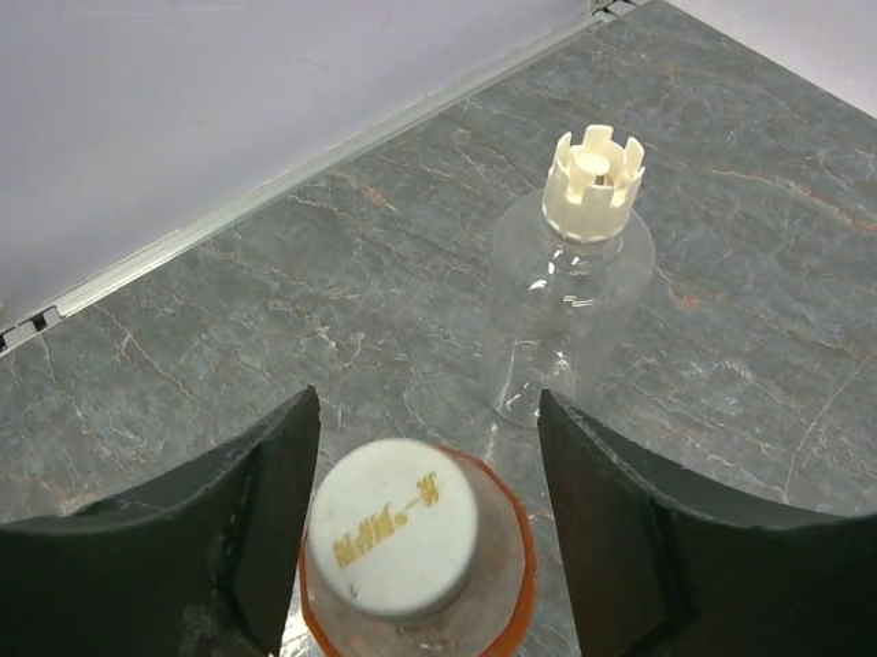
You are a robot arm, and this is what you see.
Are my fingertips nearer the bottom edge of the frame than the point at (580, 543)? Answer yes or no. No
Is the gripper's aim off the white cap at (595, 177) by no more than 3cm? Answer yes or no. No
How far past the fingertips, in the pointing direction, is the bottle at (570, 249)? 7.4cm
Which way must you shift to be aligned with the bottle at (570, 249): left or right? Right
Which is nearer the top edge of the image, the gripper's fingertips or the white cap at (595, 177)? The white cap at (595, 177)
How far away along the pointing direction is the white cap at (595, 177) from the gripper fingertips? 7.4cm
